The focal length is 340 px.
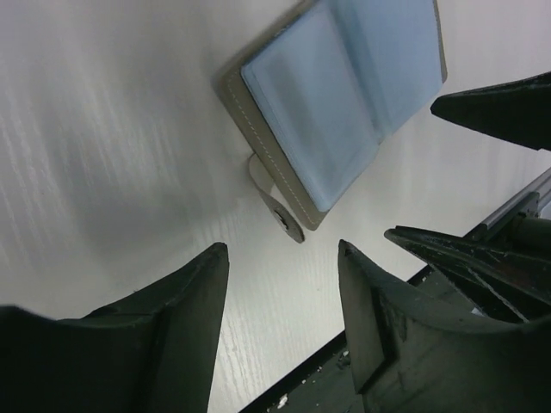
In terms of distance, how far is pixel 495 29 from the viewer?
30.9cm

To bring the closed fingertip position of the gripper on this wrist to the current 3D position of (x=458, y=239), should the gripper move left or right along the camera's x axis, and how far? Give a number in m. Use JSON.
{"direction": "right", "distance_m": 0.077}

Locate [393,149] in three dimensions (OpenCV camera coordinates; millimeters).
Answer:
(83, -42, 246)

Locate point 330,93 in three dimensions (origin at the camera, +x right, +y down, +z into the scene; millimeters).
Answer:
(27, -60, 178)

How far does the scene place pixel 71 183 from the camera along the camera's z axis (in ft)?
0.395

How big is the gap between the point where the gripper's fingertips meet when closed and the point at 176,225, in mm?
49

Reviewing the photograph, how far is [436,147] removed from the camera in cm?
28.8

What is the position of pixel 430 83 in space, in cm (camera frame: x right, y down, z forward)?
(10.2, -8.3, 22.6)

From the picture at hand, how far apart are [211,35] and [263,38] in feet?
0.090

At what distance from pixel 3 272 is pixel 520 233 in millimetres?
530

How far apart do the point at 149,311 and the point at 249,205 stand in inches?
4.08

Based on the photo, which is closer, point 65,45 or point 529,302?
point 65,45

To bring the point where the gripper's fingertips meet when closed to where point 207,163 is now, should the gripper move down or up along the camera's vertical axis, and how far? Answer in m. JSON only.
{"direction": "up", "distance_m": 0.039}

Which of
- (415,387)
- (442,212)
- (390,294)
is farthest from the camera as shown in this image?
(442,212)

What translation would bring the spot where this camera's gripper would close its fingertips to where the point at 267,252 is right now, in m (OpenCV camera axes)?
(-0.008, 0.006, 0.040)

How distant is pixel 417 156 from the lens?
0.886 ft

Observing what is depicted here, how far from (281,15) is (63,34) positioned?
95mm

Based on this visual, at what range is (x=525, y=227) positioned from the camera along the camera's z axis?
1.450 feet

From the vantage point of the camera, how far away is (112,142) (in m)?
0.126

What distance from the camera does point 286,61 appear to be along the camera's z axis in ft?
0.516

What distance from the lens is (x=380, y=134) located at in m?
0.209

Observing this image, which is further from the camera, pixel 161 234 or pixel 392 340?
pixel 161 234

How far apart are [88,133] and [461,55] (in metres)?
0.291

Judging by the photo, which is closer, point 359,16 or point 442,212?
point 359,16

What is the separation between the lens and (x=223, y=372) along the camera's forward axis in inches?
7.45

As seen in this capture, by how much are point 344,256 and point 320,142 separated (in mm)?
76

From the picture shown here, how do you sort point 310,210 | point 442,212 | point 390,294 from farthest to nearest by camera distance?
point 442,212, point 310,210, point 390,294
